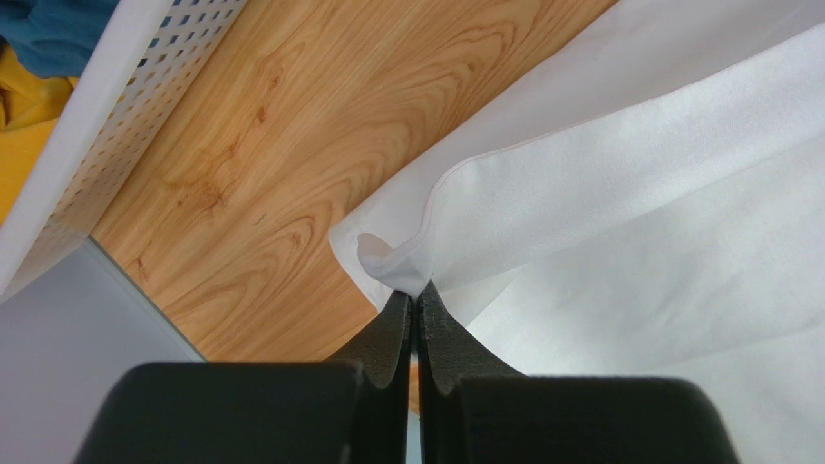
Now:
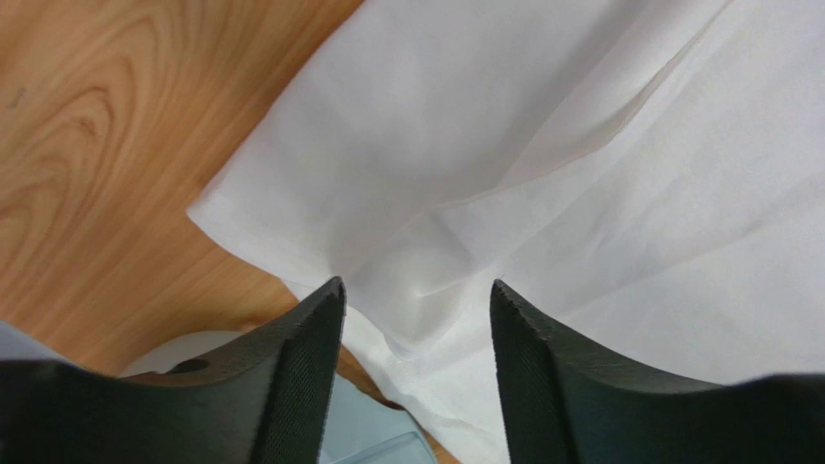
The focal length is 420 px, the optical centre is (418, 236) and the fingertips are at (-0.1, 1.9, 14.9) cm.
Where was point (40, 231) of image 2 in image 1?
[248, 301]
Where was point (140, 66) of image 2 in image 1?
[337, 206]
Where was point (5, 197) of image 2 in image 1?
[234, 277]
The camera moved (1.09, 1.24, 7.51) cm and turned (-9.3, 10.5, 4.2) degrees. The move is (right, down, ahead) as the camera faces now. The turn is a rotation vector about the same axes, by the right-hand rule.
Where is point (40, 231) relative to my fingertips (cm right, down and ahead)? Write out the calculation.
Same point in image 1: (248, 301)
Lens distortion: small
Corrected for the turn = (248, 301) rotated by (9.3, -10.5, -4.2) degrees = (157, 251)
Parallax in x = 157 - 40 = 117 px
Pixels from centre = 157 - 418 = -261 px
Depth = (focal length · move right - pixels from centre · move ahead) / parallax = (420 · 1.09 - (-261) · 7.51) / 117 = (457.8 - (-1960.11)) / 117 = 2417.91 / 117 = 20.7 cm
Right of the camera ≈ -18.9 cm
Down from the camera ≈ -0.3 cm
From the fingertips = (right, down, depth) - fingertips = (-18.9, -0.3, 20.7) - (-0.1, 1.9, 14.9) = (-18.8, -2.2, 5.8) cm
Between the fingers? no
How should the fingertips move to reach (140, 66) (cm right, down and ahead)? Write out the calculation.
Same point in image 1: (337, 206)
Lens distortion: small
Corrected for the turn = (337, 206) rotated by (9.3, -10.5, -4.2) degrees = (245, 142)
Parallax in x = 245 - 140 = 105 px
Pixels from centre = 245 - 418 = -173 px
Depth = (focal length · move right - pixels from centre · move ahead) / parallax = (420 · 1.09 - (-173) · 7.51) / 105 = (457.8 - (-1299.23)) / 105 = 1757.03 / 105 = 16.7 cm
Right of the camera ≈ -11.2 cm
Down from the camera ≈ -6.9 cm
From the fingertips = (right, down, depth) - fingertips = (-11.2, -6.9, 16.7) - (-0.1, 1.9, 14.9) = (-11.1, -8.8, 1.8) cm
Between the fingers? no
